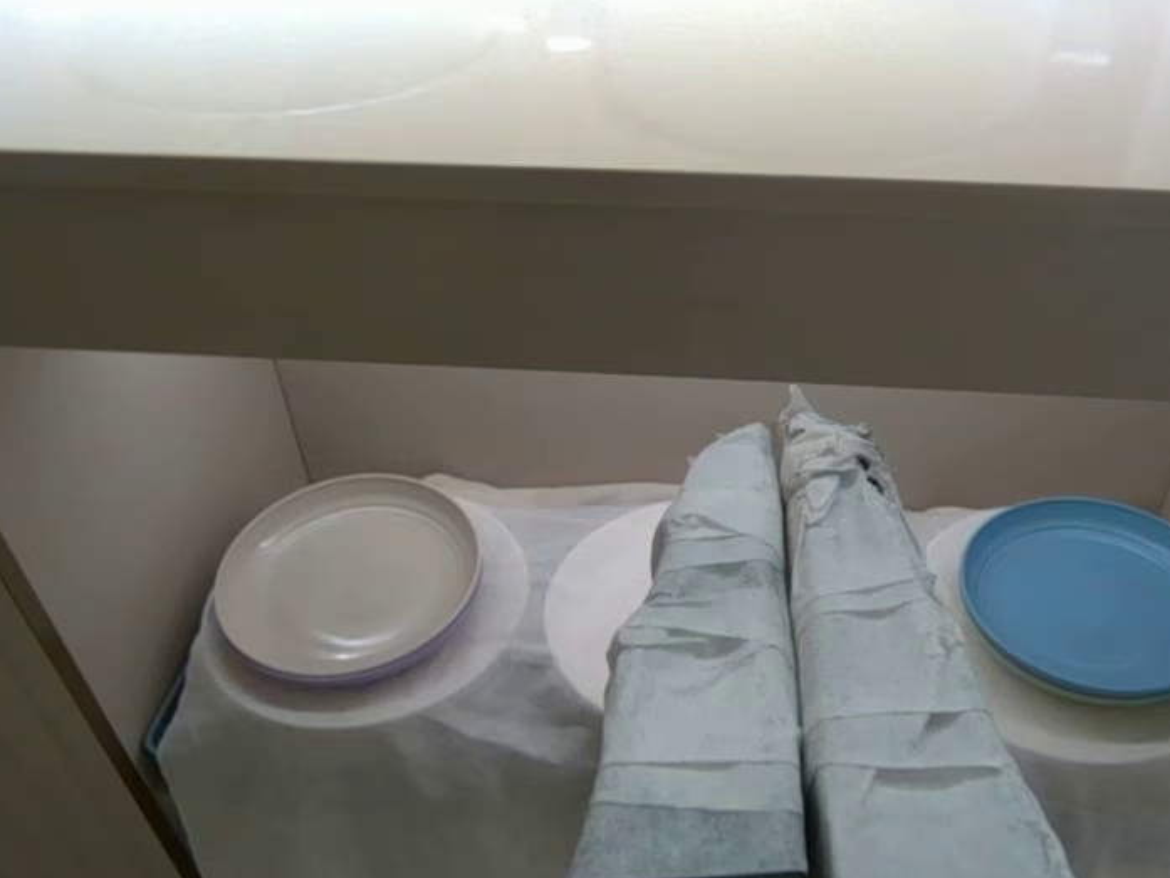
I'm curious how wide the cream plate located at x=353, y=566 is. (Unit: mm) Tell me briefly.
Best guess: 189 mm.
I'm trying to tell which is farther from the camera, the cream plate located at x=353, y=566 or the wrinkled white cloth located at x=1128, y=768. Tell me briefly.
The cream plate is the farther one.
